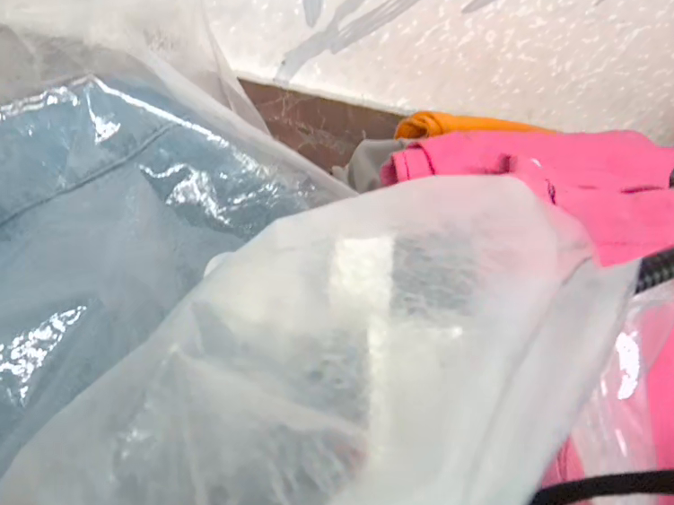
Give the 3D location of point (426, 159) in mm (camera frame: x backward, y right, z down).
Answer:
(-466, 55, -60)

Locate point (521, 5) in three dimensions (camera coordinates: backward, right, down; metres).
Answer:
(-0.628, 0.150, -0.205)

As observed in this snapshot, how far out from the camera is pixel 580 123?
0.768 metres

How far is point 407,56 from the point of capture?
639 mm

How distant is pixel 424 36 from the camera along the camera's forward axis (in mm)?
627

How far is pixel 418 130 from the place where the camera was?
1.930ft

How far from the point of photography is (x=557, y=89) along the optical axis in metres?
0.718

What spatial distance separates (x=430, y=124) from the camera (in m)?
0.569

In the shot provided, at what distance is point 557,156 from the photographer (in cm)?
51.2

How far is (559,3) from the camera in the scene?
63.6 cm

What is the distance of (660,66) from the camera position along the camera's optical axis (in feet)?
2.381
